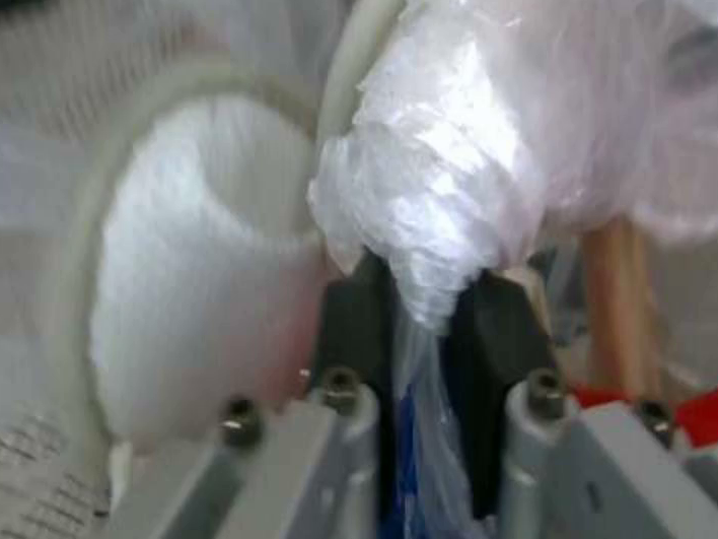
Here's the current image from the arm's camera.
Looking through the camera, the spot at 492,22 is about 12 centimeters away.
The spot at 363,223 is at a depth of 12 centimeters.
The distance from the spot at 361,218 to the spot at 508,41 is 5 centimeters.
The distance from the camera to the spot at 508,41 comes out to 11 centimeters.
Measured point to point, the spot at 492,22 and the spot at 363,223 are 5 centimeters apart.
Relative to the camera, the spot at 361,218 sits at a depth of 12 centimeters.
